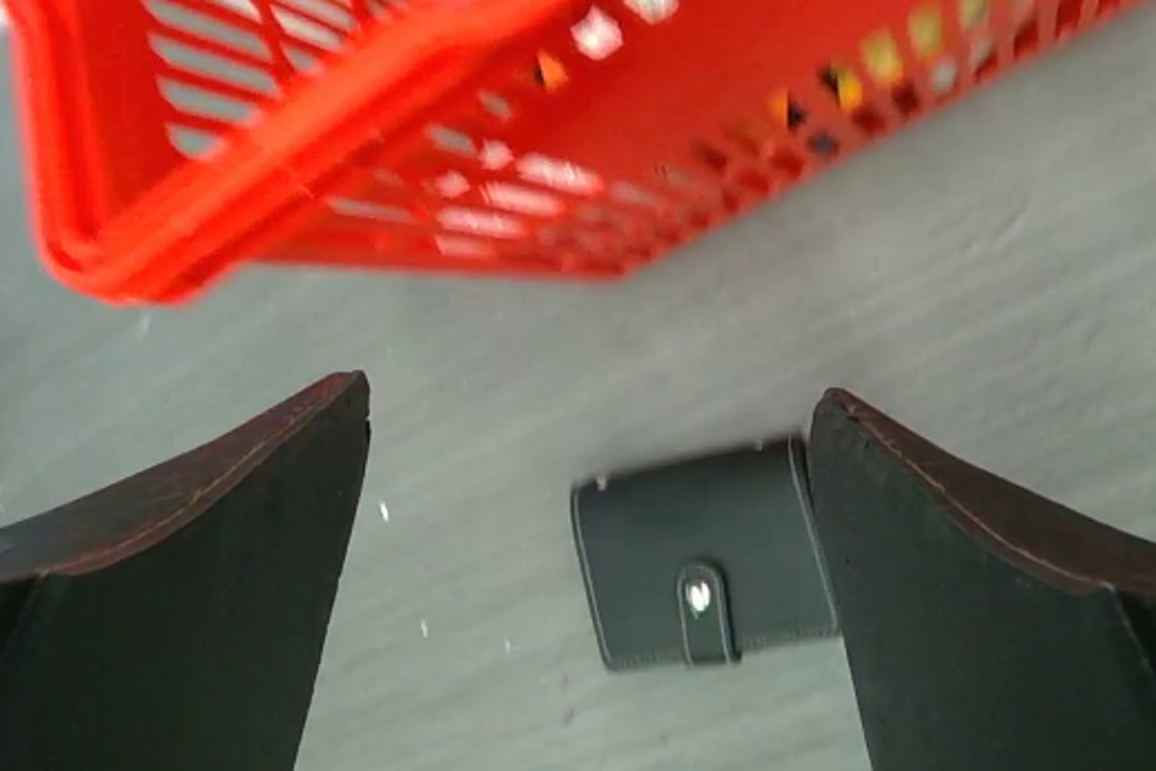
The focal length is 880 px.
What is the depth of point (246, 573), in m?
0.10
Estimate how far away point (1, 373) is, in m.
0.63
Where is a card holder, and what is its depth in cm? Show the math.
Pixel: (698, 549)
Edge pixels: (681, 459), (726, 663)
Size in the image = sqrt((726 - 681)^2 + (663 - 459)^2) = 209 px
Physical size: about 8.0 cm
Distance from the camera = focal length * physical size / size in the image = 880 * 8.0 / 209 = 33.7 cm
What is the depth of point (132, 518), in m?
0.09
